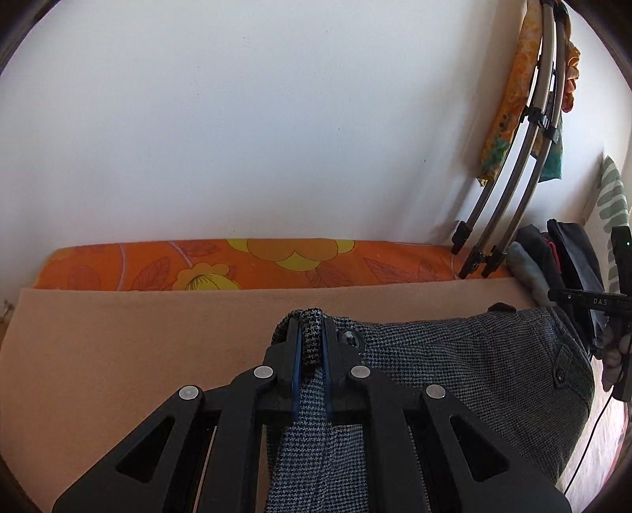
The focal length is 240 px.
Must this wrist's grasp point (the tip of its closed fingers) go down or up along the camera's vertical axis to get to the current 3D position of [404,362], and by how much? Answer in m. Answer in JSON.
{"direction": "down", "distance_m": 0.029}

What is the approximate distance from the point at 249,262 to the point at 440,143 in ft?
0.862

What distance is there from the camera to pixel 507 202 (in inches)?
8.58

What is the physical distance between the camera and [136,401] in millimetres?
123

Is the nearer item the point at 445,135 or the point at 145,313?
the point at 145,313

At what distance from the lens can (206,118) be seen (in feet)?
0.603

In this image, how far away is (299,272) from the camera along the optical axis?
10.16 inches

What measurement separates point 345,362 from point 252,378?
3.5 cm

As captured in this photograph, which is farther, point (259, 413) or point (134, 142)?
point (134, 142)

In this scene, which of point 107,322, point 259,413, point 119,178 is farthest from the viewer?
point 119,178

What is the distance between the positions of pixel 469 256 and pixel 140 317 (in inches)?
15.19

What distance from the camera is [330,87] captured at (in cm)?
18.4

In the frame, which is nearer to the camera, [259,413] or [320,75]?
[259,413]

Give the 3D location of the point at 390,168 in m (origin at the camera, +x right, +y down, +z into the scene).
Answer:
(0.090, -0.106, 0.253)

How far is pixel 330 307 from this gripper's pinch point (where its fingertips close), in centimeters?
9.5

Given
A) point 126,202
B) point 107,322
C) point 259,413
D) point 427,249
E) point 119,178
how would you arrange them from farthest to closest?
point 427,249 → point 126,202 → point 119,178 → point 107,322 → point 259,413

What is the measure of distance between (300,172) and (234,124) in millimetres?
85

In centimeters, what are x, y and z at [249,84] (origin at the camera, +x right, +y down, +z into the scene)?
(-5.6, -15.9, 17.1)

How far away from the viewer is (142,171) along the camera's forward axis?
20.0cm

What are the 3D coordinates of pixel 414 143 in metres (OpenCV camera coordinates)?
(0.116, -0.133, 0.233)

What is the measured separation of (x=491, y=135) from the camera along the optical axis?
217 millimetres

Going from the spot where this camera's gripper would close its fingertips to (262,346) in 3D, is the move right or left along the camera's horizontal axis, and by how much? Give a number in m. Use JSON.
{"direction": "left", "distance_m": 0.040}

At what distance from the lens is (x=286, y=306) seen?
218 mm

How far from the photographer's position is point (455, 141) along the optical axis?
0.763 ft

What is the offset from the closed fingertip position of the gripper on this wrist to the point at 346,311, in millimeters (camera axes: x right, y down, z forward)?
(33, 12, 93)

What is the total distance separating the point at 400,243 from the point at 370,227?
0.058 metres

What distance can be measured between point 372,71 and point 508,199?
21.4 centimetres
